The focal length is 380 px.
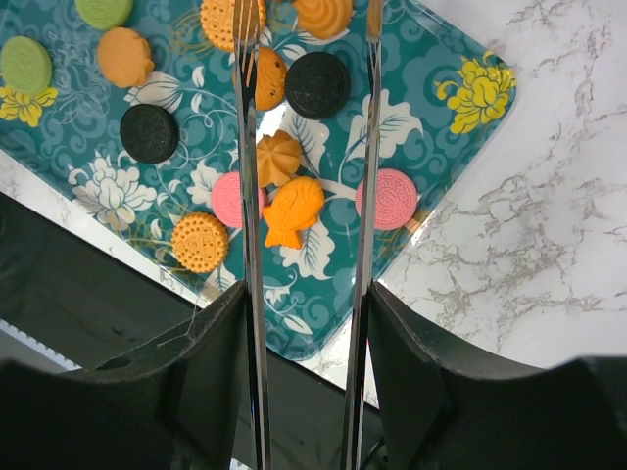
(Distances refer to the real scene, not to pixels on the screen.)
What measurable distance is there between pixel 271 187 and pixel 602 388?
10.64 inches

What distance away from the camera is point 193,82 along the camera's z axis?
11.46 inches

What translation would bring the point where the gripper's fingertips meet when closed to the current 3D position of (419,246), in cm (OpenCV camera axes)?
(8.4, -1.3, 14.1)

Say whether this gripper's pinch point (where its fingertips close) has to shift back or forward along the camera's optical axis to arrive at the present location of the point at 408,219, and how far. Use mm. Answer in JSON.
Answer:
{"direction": "forward", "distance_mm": 127}

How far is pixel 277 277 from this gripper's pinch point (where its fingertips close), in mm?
164

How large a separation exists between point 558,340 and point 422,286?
0.11 m

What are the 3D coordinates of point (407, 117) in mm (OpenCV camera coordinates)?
(67, -83, 269)

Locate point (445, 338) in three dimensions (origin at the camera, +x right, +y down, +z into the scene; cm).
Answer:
(3.1, 2.4, 8.9)

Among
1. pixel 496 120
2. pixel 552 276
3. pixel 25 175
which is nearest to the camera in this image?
pixel 496 120

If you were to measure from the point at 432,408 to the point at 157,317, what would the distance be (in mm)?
318

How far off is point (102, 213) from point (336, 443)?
28.1 cm

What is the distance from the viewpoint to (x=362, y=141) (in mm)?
277

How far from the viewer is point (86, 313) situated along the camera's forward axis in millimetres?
351

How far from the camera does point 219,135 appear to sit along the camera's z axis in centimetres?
29.5

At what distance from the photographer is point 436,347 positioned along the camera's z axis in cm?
8.3

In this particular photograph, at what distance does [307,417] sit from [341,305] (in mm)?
109

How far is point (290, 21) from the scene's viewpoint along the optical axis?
0.27 metres

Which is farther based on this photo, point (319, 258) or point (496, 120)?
point (319, 258)

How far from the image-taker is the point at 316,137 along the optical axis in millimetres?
283

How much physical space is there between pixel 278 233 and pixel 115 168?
5.99 inches

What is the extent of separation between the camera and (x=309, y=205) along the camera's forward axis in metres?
0.28

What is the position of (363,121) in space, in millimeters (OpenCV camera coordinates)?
(38, -82, 275)

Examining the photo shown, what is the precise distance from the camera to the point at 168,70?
0.959 feet

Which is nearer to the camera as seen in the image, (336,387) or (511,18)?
(511,18)

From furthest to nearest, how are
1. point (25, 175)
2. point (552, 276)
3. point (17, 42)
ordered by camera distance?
1. point (25, 175)
2. point (17, 42)
3. point (552, 276)

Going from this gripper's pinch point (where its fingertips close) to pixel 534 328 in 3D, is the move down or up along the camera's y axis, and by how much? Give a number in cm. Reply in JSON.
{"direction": "down", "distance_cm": 4.9}

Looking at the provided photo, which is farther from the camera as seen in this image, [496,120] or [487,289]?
[487,289]
